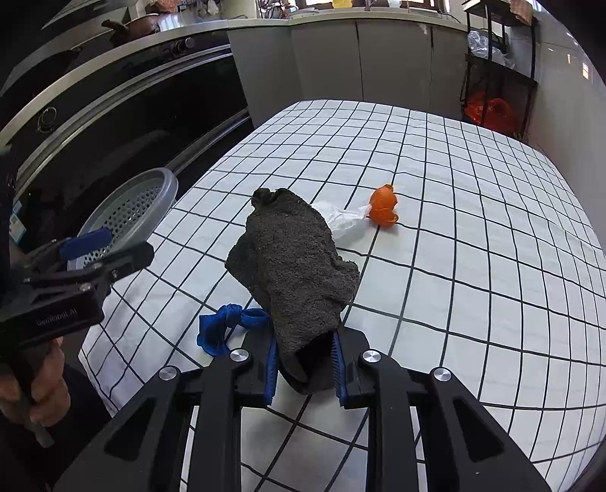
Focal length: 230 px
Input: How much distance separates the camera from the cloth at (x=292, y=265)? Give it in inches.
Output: around 4.0 inches
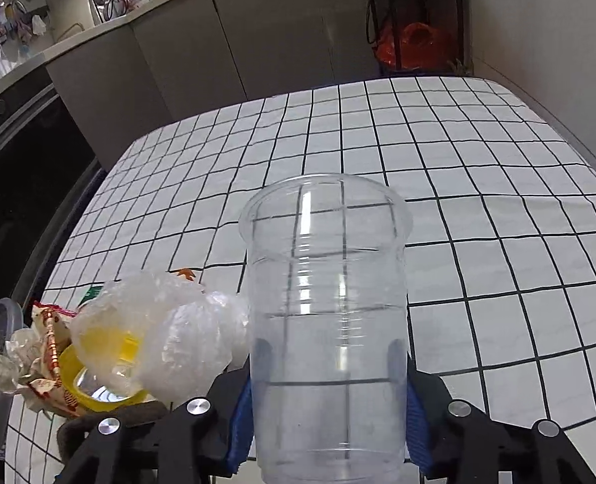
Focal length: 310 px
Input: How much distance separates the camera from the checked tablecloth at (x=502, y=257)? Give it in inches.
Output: around 7.2 inches
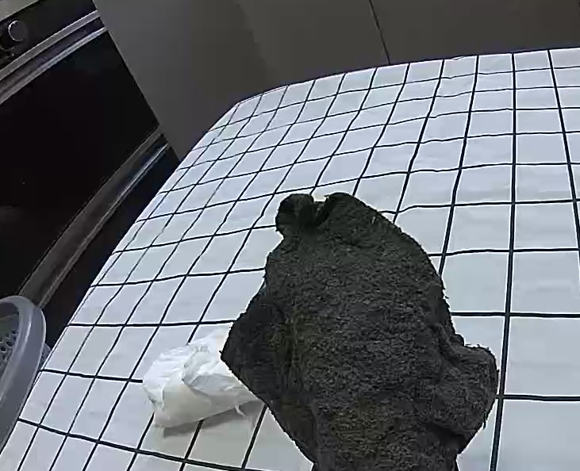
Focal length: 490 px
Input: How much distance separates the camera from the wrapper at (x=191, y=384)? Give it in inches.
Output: around 9.3 inches
